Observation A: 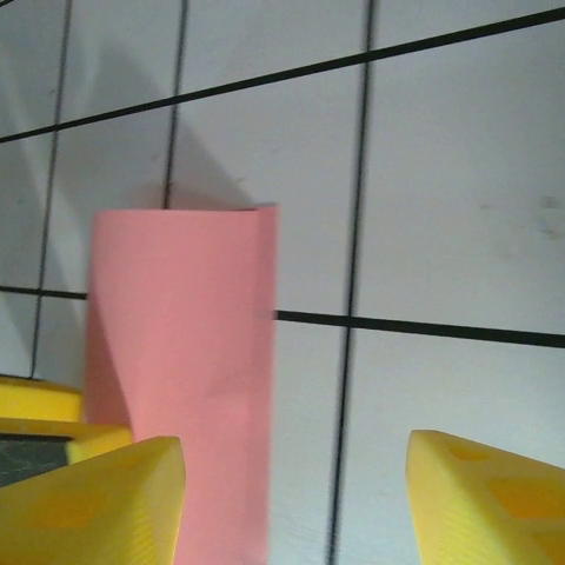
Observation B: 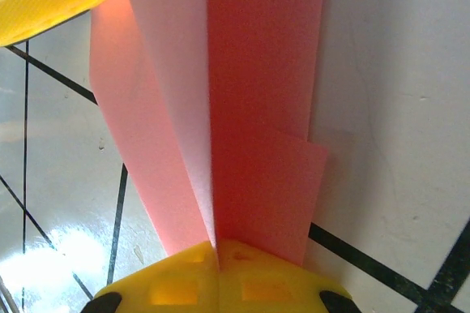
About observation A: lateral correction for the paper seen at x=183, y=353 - left: 4.7 cm
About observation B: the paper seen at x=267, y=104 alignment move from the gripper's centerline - right: 1.2 cm; up: 4.5 cm
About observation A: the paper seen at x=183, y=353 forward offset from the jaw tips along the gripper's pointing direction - 10.6 cm
